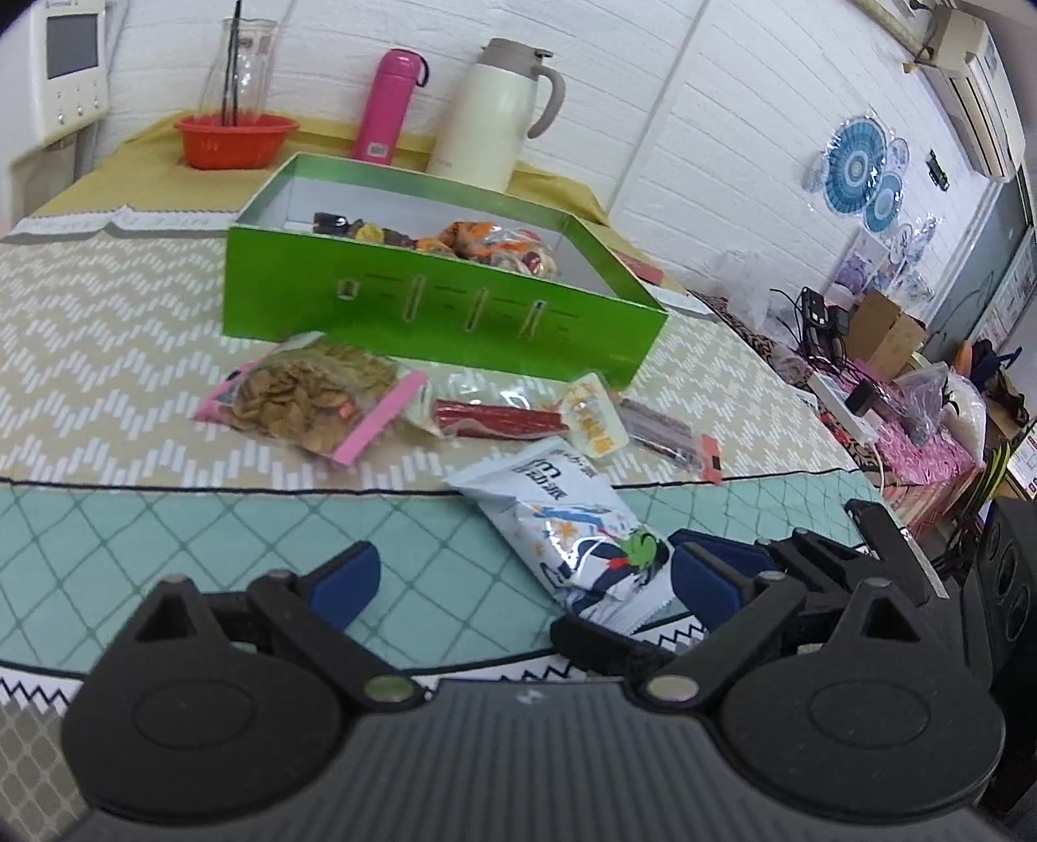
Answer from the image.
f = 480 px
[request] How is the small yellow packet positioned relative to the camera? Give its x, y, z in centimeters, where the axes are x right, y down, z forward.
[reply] (3.4, -0.7, 27.9)
